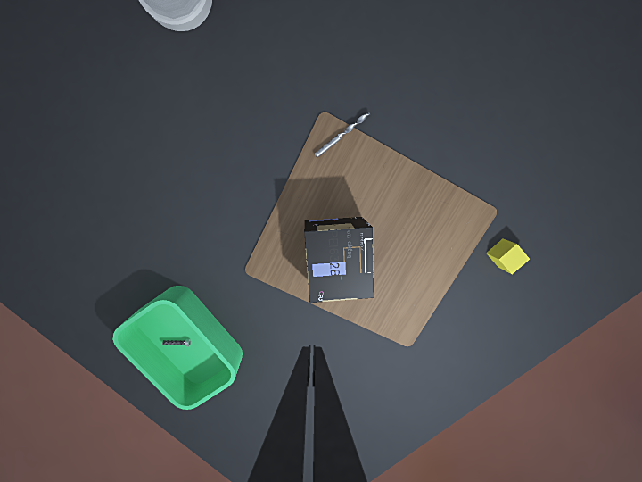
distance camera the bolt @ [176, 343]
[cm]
49.5 centimeters

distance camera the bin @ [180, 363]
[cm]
51.5 centimeters

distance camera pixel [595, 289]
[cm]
52.2 centimeters

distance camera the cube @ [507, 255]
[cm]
46.2 centimeters

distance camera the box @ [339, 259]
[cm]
39.9 centimeters

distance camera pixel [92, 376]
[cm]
126.7 centimeters

